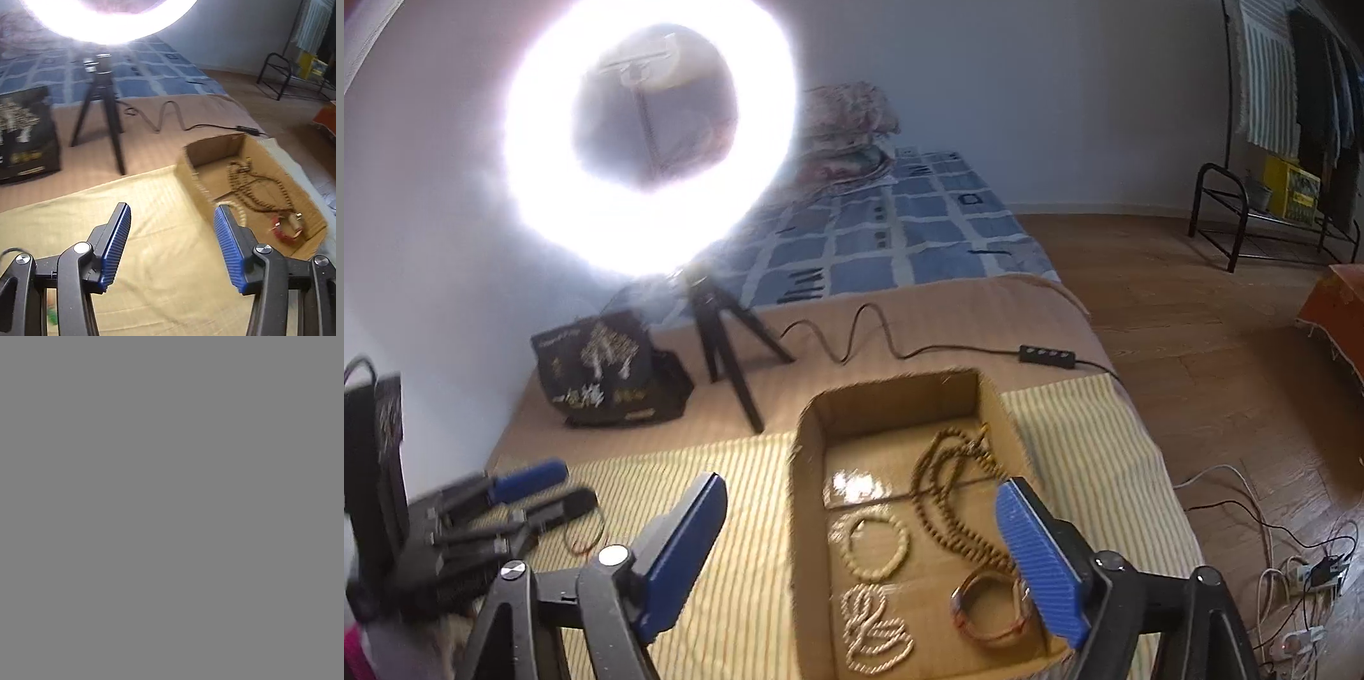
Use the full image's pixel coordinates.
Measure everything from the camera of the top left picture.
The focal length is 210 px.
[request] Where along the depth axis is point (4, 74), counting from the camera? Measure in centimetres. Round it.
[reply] ~59 cm
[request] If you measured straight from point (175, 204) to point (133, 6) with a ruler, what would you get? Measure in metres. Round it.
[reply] ~0.30 m
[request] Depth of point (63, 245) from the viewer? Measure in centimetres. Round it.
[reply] ~25 cm
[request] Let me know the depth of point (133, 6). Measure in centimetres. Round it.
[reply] ~20 cm
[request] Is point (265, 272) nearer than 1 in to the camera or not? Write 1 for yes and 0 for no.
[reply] 0
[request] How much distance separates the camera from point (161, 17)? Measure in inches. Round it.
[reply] ~9 in
